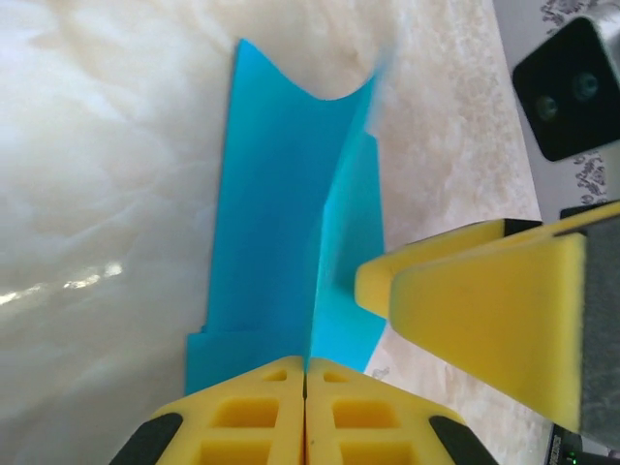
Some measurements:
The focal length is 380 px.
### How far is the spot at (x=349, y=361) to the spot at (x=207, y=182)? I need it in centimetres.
8.8

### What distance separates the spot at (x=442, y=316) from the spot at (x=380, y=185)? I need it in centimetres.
11.7

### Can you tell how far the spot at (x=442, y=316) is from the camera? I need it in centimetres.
8.3

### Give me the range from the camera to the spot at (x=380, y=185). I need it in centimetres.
19.2

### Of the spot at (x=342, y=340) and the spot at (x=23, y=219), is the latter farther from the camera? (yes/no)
no

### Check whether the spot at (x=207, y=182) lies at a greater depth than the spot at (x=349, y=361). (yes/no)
no

